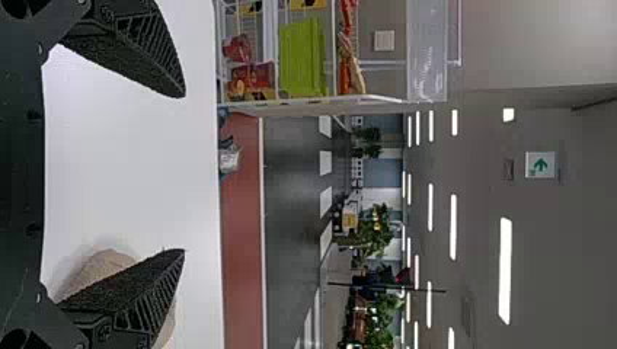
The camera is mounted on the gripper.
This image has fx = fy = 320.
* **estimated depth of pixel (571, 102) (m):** 2.29
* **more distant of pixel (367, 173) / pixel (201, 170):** pixel (367, 173)
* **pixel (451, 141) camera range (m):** 6.33
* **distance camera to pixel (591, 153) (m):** 2.36
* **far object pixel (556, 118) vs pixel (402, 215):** pixel (402, 215)
